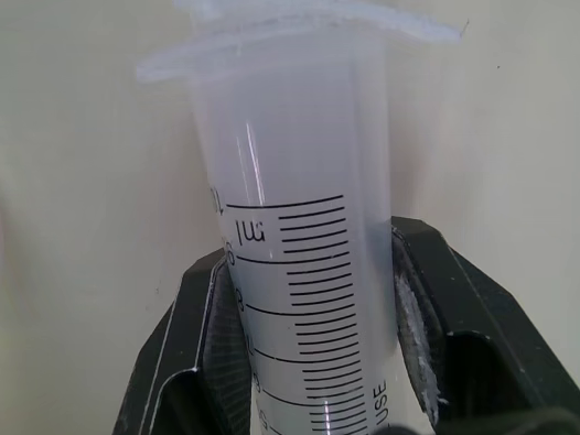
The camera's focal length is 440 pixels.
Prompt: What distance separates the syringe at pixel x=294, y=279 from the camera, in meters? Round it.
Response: 0.08 meters

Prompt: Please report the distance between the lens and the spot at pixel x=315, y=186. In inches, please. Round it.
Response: 3 inches

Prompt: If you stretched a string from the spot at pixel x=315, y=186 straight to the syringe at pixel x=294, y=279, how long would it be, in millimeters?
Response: 17 millimeters

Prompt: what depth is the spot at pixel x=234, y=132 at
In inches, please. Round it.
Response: 3 inches

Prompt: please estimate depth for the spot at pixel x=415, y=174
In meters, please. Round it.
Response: 0.10 meters

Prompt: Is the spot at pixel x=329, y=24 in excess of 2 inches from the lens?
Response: yes

